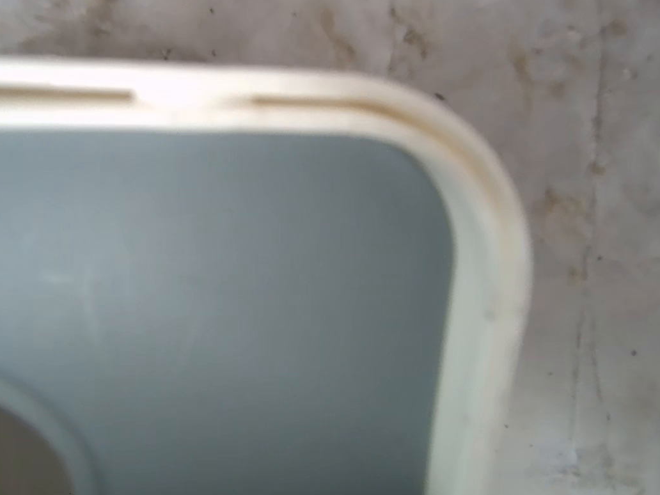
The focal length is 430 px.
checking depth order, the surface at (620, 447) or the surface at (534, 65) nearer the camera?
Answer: surface at (534, 65)
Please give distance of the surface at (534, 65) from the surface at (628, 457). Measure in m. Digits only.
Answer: 0.127
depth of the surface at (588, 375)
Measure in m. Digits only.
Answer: 0.157
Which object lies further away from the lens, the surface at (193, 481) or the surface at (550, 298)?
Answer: surface at (550, 298)
